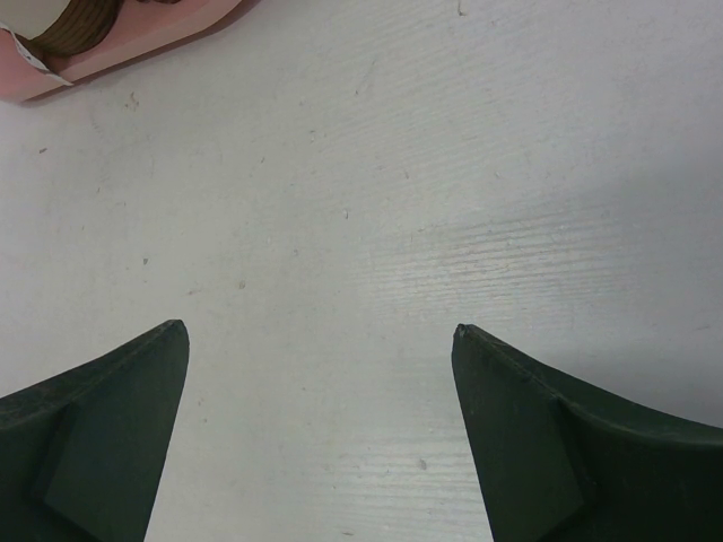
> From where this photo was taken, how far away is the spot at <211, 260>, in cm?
~31.1 cm
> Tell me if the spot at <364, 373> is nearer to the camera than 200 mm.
nope
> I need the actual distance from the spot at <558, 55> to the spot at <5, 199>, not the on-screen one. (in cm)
~48.8 cm
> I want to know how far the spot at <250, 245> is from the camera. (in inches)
~11.7 in
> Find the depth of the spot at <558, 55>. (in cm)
~22.3 cm
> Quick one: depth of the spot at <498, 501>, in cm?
~11.2 cm
